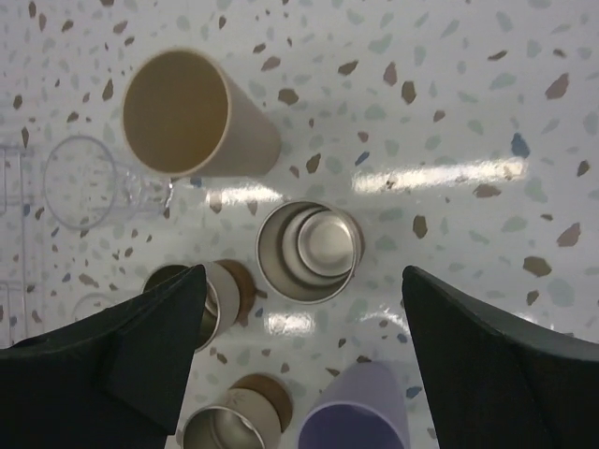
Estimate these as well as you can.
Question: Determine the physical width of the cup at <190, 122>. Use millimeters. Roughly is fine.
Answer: 101

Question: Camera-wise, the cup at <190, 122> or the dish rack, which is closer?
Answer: cup

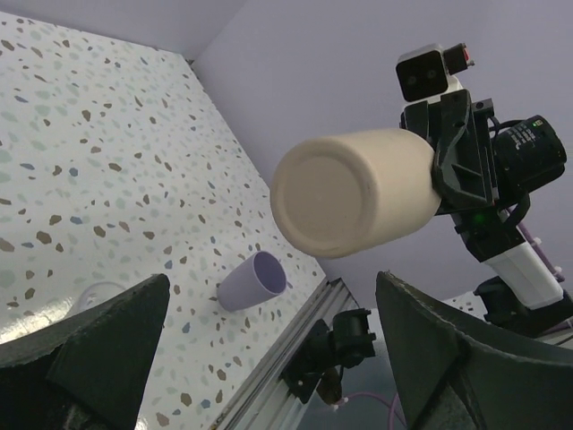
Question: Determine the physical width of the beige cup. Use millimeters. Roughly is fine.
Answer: 55

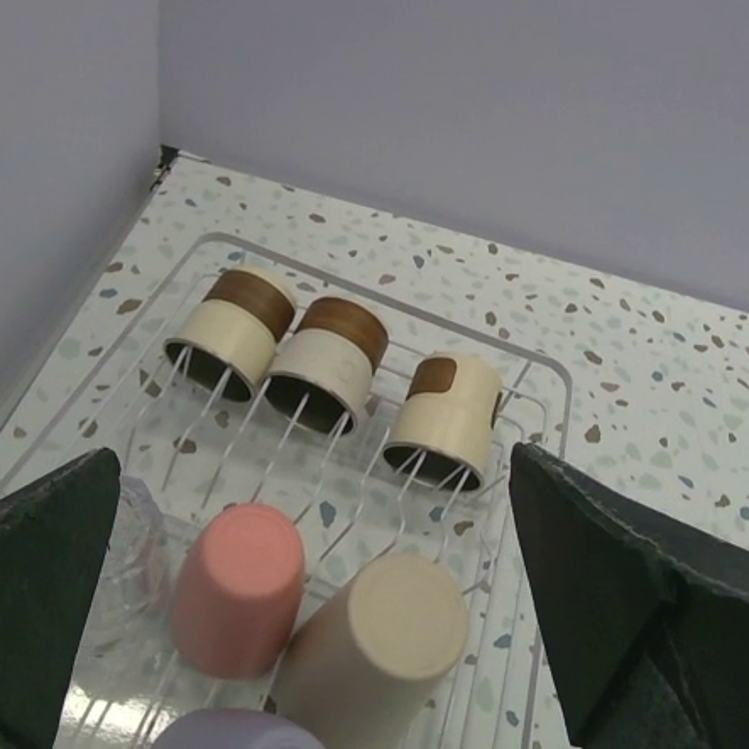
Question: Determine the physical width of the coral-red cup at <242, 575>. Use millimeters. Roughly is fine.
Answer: 66

